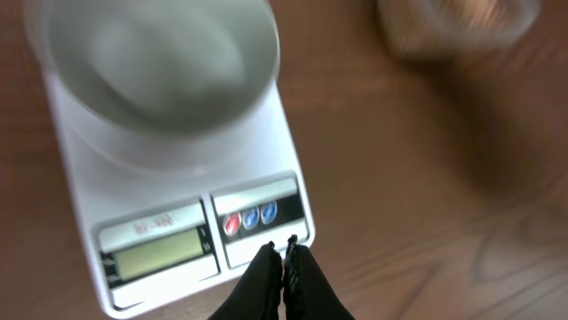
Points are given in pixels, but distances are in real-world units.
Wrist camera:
Measure how far the spot at pixel 353,206 and the spot at pixel 376,85 are from each other.
0.133 m
Measure how far the spot at pixel 116,234 and the spot at pixel 493,290 are from each other.
0.372 m
Measure how far the spot at pixel 502,115 and the spot at pixel 460,256 are from each other.
0.204 m
Note to self: check how much farther the spot at pixel 376,85 is from the camera than the spot at pixel 116,234.
0.127 m
Which has more distance from the camera: the spot at pixel 353,206 or the spot at pixel 493,290?
the spot at pixel 493,290
